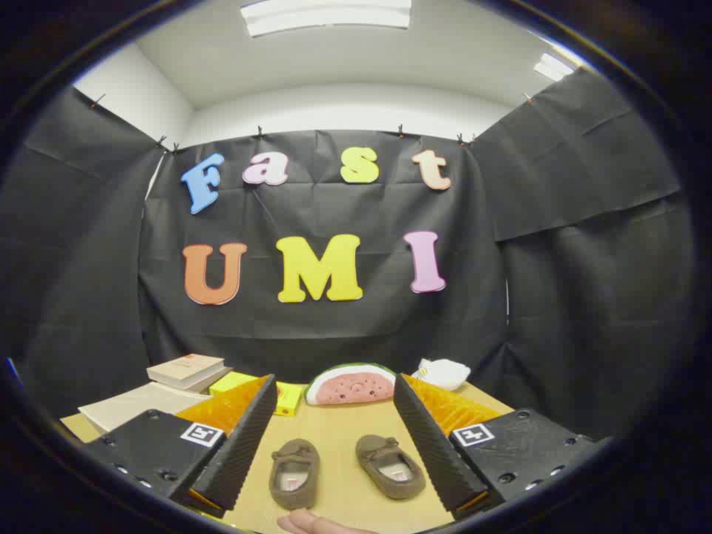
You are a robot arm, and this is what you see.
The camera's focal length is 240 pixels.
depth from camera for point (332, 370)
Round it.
65 centimeters
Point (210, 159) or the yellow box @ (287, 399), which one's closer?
the yellow box @ (287, 399)
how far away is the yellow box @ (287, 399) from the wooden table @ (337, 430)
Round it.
19 centimeters
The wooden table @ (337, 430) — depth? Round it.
46 centimeters
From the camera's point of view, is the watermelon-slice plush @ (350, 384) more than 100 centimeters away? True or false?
false
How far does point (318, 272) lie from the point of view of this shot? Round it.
100 centimeters
